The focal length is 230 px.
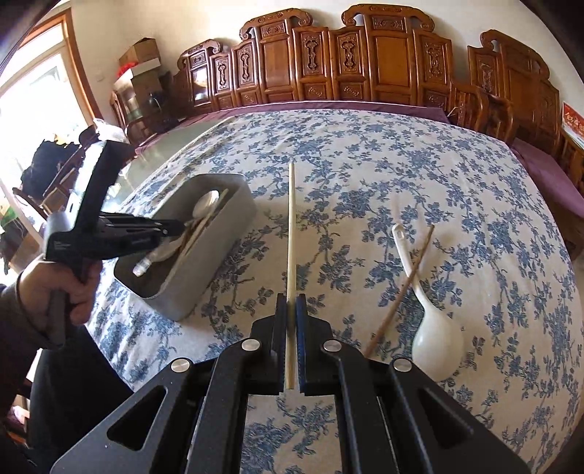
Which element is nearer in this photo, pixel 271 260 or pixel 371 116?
pixel 271 260

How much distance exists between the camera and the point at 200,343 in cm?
20.4

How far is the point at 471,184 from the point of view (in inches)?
11.30

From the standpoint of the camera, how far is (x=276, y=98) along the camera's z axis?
123.1 centimetres

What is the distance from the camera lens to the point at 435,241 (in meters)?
0.23

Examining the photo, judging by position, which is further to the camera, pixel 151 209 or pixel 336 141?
pixel 336 141

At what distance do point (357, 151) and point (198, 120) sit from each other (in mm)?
1473

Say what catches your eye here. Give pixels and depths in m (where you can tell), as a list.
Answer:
- blue-flowered tablecloth (383, 171): 0.339 m
- pale chopstick (291, 226)
- brown chopstick (395, 305): 0.193 m
- white ceramic spoon (434, 335): 0.149 m
- tray (226, 233): 0.266 m

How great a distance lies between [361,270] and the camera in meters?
0.23

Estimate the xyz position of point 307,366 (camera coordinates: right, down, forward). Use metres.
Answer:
(0.006, 0.043, 0.072)

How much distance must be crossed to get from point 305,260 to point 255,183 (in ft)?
0.63

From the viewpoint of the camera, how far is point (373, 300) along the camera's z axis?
0.671 feet

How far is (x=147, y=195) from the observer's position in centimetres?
45.2

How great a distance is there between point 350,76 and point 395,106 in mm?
318

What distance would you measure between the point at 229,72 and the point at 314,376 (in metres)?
1.80

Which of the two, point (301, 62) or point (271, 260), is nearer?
point (271, 260)

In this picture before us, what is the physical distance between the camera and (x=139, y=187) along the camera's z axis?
505mm

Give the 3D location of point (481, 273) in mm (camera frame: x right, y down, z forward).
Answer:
(221, 32, 190)
